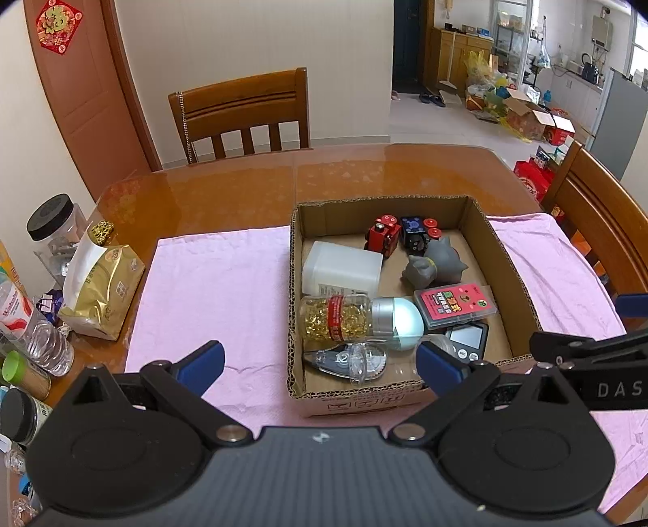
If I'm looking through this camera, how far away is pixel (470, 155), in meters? 0.593 m
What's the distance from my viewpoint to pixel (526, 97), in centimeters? 229.3 cm
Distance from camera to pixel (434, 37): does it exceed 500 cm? nope
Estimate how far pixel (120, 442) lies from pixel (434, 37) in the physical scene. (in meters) 4.099 m
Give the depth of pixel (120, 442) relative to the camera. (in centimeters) 4.7 cm
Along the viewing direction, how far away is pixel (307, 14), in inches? 52.6 in
